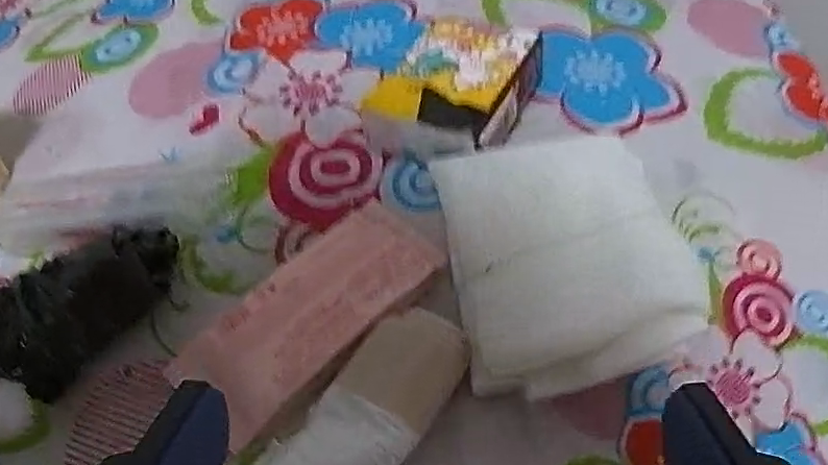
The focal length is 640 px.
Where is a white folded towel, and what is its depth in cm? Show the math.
Location: (569, 261)
Edges: (454, 285), (686, 240)
Size in the image = sqrt((686 - 454)^2 + (285 - 240)^2) = 236 px
Physical size ≈ 7.2 cm
Distance from the camera = focal length * physical size / size in the image = 640 * 7.2 / 236 = 19.5 cm
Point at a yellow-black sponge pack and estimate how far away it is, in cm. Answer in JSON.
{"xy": [460, 89], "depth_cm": 24.2}
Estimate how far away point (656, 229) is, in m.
0.18
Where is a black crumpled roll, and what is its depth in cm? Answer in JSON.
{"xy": [43, 303], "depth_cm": 17.7}
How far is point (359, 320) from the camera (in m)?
0.19
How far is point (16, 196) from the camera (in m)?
0.25
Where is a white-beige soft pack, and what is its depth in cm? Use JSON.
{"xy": [361, 429], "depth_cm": 16.8}
